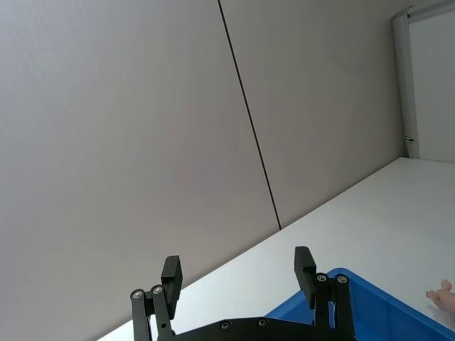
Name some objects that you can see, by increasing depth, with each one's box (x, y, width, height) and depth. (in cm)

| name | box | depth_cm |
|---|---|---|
| blue plastic bin | [267, 269, 188, 72] | 31.6 |
| whiteboard | [394, 1, 61, 161] | 61.5 |

